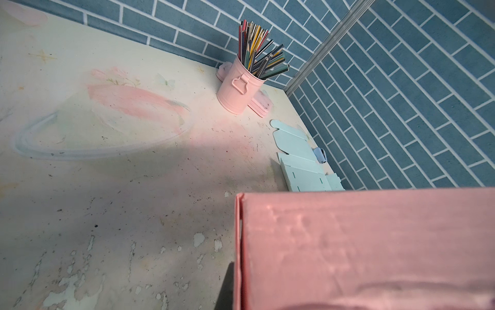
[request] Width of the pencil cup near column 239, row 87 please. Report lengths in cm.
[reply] 8.8
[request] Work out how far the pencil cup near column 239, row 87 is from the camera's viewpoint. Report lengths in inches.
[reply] 17.6
